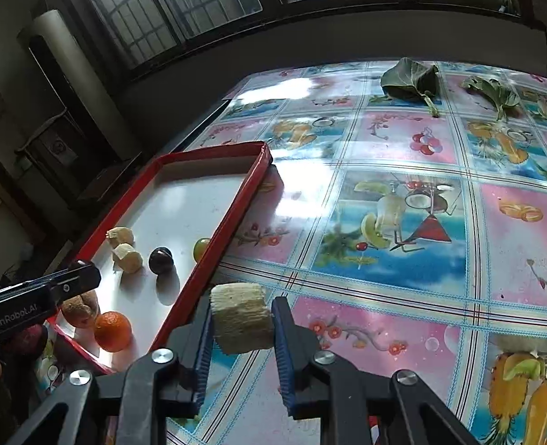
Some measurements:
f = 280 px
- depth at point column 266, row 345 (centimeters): 11.3
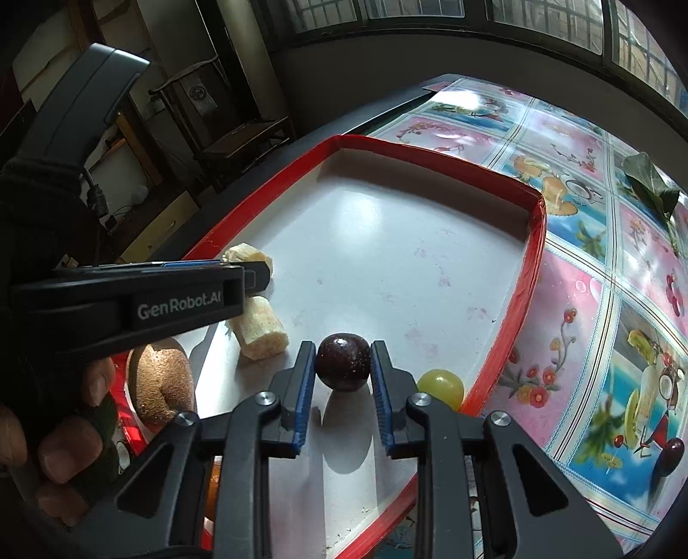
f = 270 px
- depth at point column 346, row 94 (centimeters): 128.3
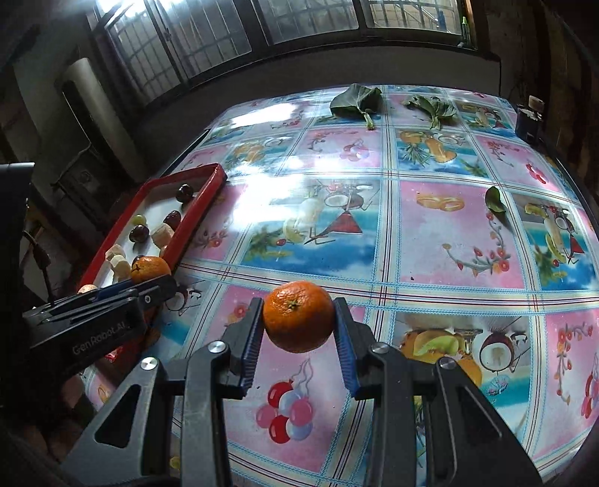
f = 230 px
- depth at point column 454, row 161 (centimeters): 23.3
